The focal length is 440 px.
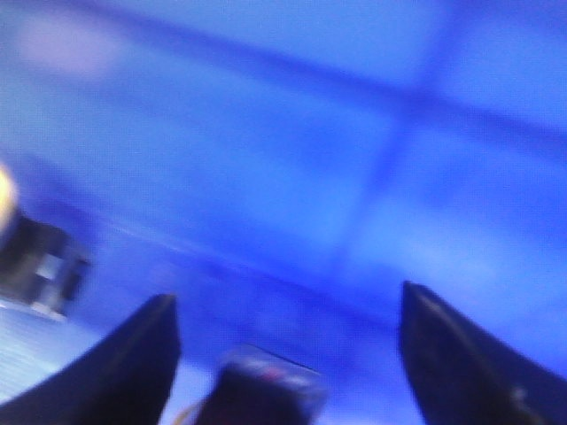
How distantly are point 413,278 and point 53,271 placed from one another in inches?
5.13

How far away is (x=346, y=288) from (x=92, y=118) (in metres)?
0.109

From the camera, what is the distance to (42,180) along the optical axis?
0.181 metres

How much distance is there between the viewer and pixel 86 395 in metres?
0.071

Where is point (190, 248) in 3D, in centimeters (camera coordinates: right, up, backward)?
(-4.0, -2.0, -19.1)

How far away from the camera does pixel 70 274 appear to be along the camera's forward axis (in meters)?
0.178

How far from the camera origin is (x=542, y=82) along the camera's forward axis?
72 mm

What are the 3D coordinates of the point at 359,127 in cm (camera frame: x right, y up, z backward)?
(1.7, 1.6, -9.4)

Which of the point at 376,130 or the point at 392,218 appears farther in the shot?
the point at 392,218

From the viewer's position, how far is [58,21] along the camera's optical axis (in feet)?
0.317

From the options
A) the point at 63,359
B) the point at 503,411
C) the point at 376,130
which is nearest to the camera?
the point at 503,411

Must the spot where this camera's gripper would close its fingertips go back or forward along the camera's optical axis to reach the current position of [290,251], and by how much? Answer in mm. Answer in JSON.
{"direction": "forward", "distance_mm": 43}

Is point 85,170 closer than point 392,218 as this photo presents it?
No

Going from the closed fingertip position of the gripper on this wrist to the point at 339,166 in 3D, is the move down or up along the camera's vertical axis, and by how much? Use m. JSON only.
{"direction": "up", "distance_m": 0.041}

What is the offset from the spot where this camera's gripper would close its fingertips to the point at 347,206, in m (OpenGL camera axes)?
(0.016, 0.031, -0.005)

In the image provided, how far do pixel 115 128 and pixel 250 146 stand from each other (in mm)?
43

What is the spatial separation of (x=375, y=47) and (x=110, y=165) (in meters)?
0.105

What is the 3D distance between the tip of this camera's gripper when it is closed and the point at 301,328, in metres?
0.069

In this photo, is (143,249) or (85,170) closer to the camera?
(85,170)

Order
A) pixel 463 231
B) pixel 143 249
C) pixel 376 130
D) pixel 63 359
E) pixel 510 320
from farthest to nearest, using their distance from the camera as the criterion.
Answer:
pixel 143 249
pixel 63 359
pixel 510 320
pixel 463 231
pixel 376 130

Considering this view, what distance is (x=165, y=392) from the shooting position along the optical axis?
0.340 feet

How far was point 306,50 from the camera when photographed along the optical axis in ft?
0.267

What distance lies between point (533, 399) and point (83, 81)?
4.60 inches

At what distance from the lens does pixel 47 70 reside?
0.114m

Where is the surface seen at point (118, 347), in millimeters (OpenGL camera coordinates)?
(-32, -28, -86)

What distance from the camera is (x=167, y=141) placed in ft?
0.405

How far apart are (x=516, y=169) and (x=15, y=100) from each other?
138mm
